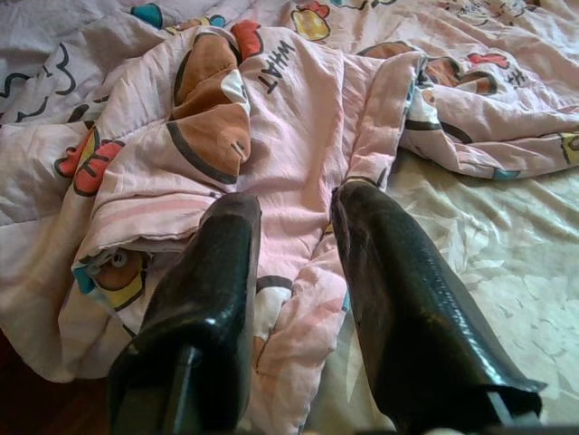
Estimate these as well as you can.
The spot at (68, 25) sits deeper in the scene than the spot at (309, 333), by 14.0 cm.
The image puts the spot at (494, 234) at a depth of 38.2 cm.
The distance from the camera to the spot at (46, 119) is 37.2 cm.
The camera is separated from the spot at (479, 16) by 69.6 cm.
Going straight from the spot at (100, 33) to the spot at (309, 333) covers 40.0 cm.
